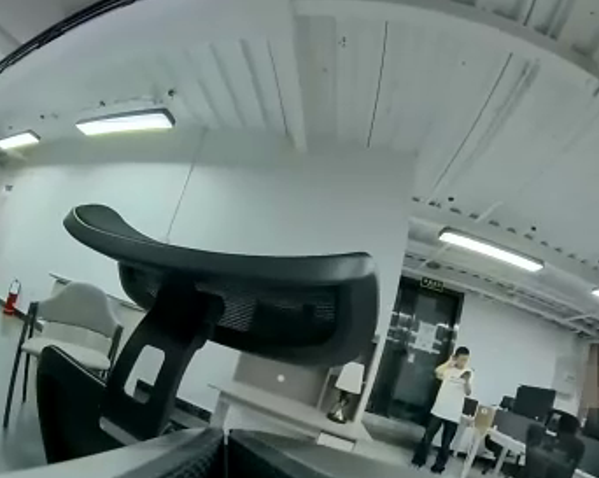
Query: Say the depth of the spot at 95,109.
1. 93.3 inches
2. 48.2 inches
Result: 1.
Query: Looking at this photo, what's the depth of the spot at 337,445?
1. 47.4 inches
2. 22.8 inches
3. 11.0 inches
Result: 1.
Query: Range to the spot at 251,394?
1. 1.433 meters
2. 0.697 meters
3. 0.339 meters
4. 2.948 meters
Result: 1.
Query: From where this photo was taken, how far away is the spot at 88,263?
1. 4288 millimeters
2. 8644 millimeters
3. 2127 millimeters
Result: 3.
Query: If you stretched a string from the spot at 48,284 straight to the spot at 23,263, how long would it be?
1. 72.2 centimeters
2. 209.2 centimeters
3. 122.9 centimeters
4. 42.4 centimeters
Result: 1.
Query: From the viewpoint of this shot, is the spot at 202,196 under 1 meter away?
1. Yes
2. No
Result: 2.
